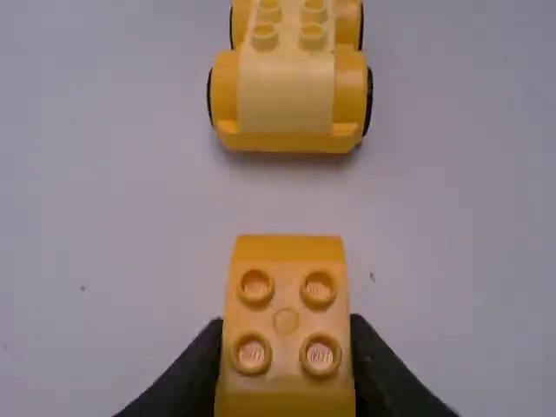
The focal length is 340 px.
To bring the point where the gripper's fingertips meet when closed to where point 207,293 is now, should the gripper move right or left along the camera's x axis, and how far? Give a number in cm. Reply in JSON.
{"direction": "left", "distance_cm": 2.6}

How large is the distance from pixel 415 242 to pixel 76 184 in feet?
0.432

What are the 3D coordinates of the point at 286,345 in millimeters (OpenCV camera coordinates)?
(0, 32, 80)

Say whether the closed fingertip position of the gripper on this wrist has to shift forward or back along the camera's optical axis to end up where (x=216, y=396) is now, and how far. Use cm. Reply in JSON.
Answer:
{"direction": "back", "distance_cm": 1.8}

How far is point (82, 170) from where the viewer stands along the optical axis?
0.139 meters

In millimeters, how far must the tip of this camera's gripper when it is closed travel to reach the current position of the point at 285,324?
14

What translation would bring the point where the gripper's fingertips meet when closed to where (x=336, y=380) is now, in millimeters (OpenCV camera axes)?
(11, 4, -18)

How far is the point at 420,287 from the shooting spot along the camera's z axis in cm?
10.9

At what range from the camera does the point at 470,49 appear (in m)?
0.175

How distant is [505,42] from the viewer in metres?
0.177

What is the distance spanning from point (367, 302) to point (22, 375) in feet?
0.344

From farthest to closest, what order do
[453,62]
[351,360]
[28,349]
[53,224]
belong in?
[453,62]
[53,224]
[28,349]
[351,360]

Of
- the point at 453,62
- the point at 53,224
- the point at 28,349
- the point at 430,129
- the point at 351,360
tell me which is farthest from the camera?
the point at 453,62

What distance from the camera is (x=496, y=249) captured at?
0.115 m

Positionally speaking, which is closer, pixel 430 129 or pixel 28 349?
pixel 28 349

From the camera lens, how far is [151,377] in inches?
3.81

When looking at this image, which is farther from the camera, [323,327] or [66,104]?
[66,104]

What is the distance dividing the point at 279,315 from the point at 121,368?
53mm

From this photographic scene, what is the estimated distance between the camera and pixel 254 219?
124 millimetres

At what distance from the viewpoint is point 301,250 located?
0.094 meters

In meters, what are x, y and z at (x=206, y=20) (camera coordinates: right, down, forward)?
(-0.046, -0.111, 0.196)

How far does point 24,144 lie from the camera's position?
14.7 centimetres

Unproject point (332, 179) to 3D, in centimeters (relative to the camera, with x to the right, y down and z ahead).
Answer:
(1.8, -1.3, 13.2)

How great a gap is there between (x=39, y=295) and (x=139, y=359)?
4.3 centimetres

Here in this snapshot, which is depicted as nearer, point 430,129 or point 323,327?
point 323,327

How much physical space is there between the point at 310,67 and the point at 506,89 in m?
0.106

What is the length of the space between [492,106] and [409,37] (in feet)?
0.200
